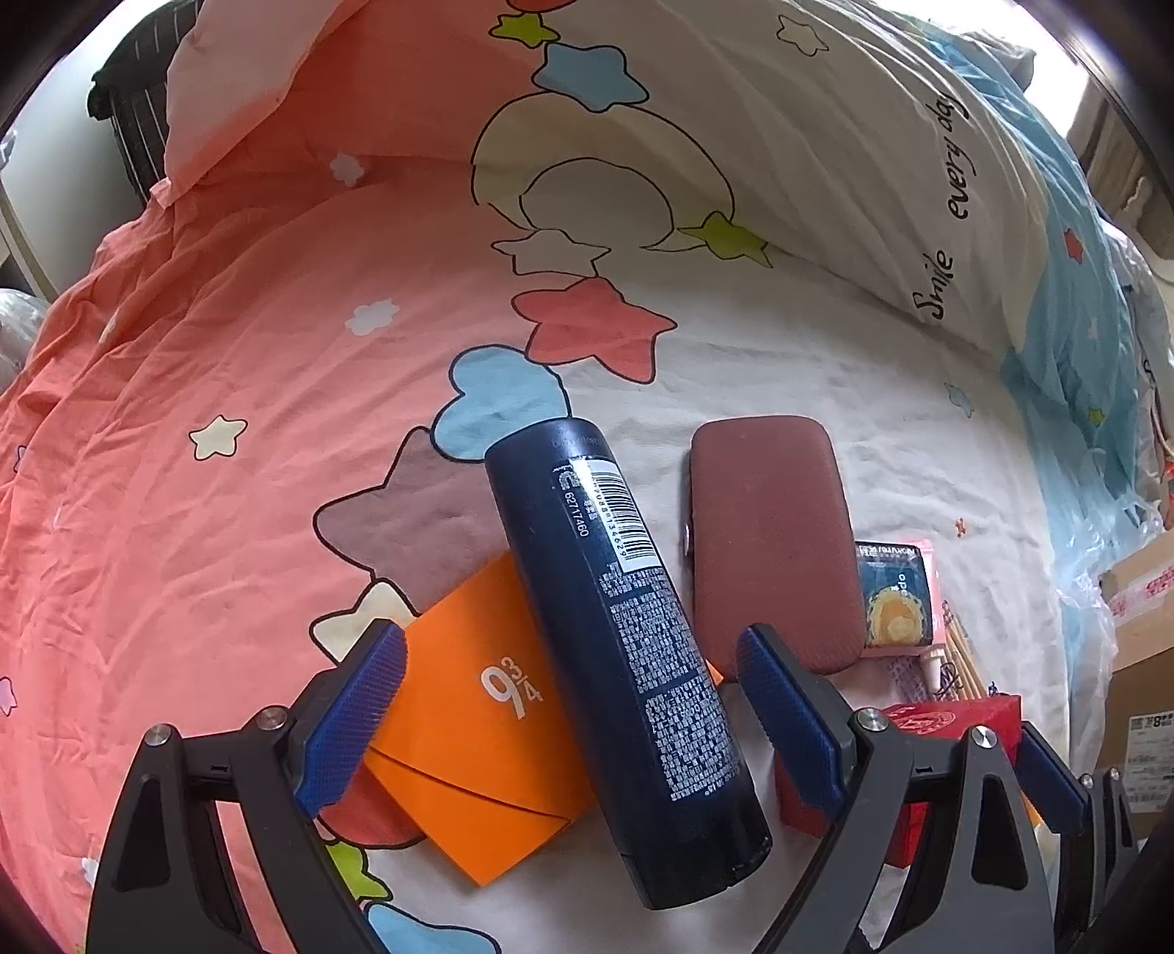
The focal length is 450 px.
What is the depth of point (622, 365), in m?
0.207
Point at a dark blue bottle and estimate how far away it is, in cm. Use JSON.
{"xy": [623, 654], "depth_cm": 9.9}
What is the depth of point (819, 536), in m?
0.145
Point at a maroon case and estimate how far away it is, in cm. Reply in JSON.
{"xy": [770, 543], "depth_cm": 14.9}
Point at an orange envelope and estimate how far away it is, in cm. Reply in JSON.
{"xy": [469, 733], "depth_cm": 11.5}
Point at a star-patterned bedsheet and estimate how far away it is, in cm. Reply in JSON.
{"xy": [257, 368], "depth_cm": 18.7}
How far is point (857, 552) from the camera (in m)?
0.155
